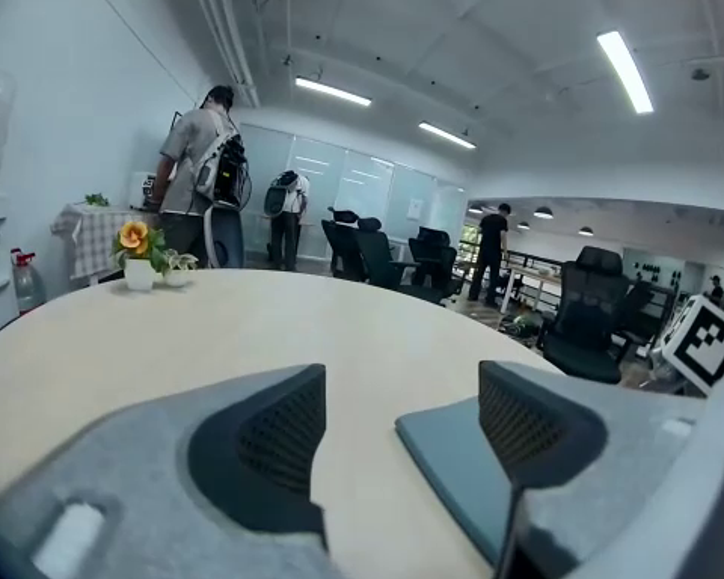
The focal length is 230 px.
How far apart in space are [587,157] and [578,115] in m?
0.89

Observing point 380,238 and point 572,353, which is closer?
point 572,353

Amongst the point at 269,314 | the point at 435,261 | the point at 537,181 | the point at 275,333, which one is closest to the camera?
the point at 275,333

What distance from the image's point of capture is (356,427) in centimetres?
24.1

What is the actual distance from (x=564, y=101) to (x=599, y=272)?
3.45m

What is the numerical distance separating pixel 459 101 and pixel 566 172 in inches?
96.09

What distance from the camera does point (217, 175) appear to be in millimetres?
1155

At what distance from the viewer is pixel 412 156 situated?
4.43 m

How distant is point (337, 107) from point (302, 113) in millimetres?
700

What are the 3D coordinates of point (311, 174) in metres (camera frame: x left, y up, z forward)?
(1.041, 2.192, 4.083)

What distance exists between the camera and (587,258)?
1.14 meters

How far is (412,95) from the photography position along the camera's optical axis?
332.1cm

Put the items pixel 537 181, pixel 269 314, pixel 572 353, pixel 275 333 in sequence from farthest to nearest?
pixel 537 181
pixel 572 353
pixel 269 314
pixel 275 333

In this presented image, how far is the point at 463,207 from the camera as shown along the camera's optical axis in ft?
16.96

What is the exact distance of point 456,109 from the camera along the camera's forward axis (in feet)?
10.52

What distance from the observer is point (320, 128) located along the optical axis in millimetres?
3792

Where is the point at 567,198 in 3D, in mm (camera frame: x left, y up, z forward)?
(-3500, 1497, 2709)

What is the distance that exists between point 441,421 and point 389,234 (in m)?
4.92

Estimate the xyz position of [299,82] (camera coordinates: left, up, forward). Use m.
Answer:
(1.049, 2.909, 2.497)

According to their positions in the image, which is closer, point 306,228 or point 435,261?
point 435,261

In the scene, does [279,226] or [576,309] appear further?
[279,226]

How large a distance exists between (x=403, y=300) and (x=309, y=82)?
11.701 feet

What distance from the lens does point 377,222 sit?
7.015 feet
